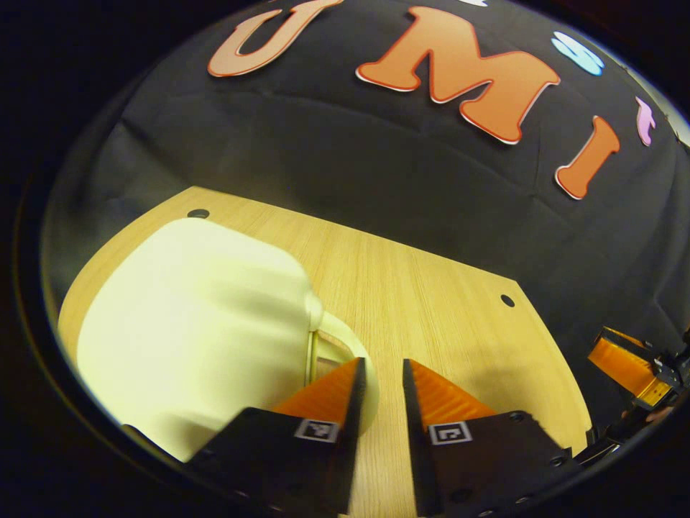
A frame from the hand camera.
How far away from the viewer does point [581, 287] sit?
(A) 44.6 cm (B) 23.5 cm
(A)
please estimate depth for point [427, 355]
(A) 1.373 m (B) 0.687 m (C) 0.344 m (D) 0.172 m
(C)
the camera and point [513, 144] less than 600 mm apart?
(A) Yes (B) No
(A)
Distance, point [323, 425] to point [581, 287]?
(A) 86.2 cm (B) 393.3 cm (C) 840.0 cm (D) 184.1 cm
(A)
